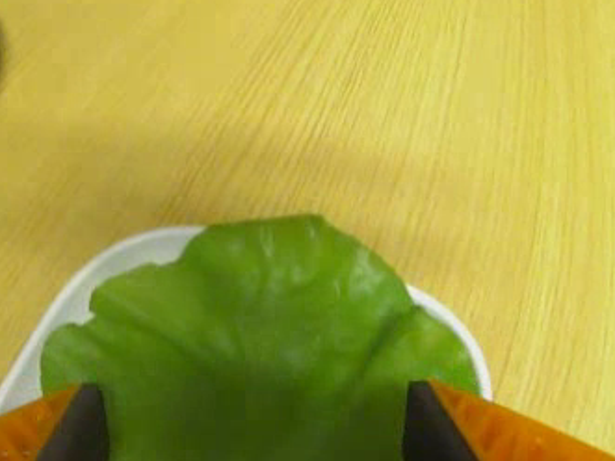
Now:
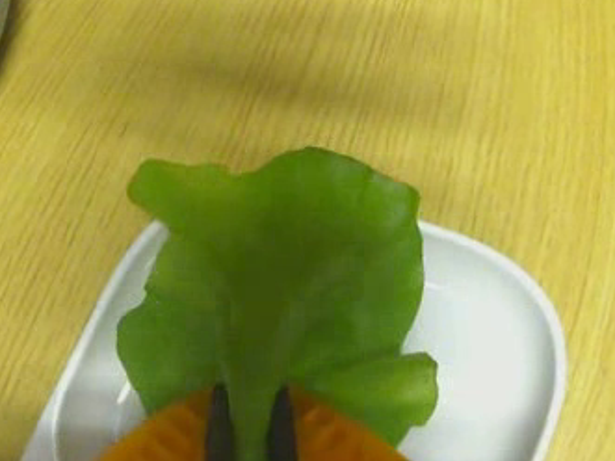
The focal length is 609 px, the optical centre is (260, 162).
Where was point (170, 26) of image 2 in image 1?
[130, 103]
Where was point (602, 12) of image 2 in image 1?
[544, 100]
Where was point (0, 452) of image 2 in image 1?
out of view
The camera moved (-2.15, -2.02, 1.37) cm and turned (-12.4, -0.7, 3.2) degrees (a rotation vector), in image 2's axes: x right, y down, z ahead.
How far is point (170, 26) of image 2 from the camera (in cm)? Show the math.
Match in image 1: (130, 103)
Lens distortion: too large to triangulate
Depth by eye ≈ 24.2 cm
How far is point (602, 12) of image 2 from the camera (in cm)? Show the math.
Match in image 1: (544, 100)
Lens distortion: too large to triangulate
Depth by eye ≈ 24.3 cm
